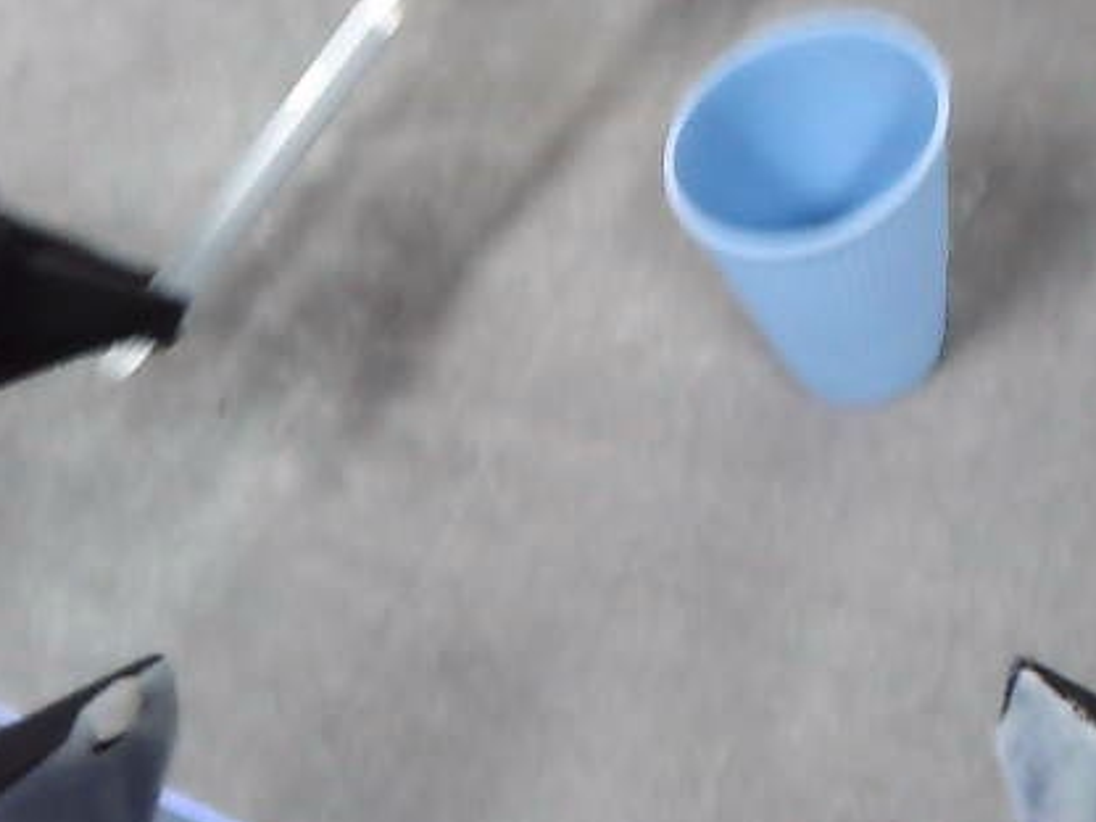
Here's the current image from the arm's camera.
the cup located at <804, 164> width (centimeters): 7.8
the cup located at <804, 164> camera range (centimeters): 39.7
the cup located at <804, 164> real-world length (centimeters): 11.9
